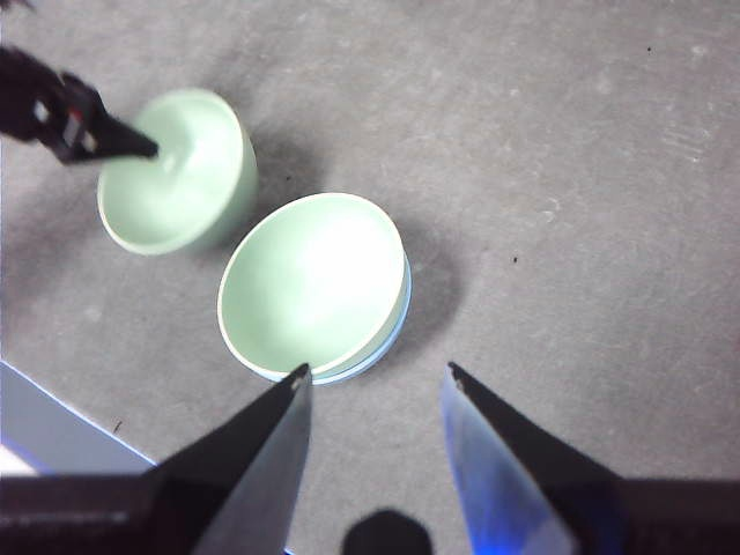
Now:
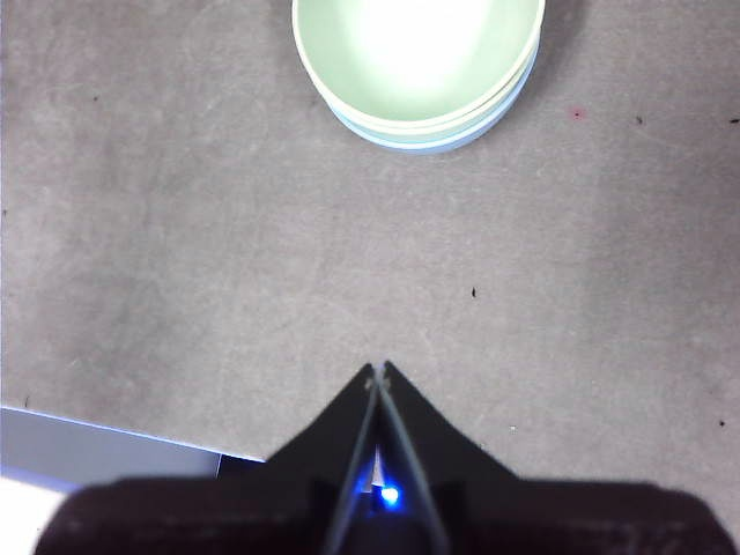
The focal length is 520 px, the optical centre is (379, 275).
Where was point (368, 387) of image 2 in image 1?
on the gripper
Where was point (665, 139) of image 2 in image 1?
out of view
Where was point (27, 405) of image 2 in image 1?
[117, 429]
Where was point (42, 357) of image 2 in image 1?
[150, 389]
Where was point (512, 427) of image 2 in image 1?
out of view
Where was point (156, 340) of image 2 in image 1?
hidden
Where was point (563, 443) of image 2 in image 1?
out of view
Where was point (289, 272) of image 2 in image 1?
[418, 394]
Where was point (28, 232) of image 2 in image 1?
[183, 269]
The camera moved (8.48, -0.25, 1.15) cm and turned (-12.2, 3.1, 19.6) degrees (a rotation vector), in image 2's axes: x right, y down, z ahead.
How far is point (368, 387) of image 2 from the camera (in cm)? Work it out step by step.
Same point in image 1: it moves with the camera, so can't triangulate
Estimated depth ≈ 11.3 cm
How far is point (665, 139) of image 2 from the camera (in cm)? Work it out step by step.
Same point in image 1: out of view, so can't triangulate
Estimated depth ≈ 32.4 cm
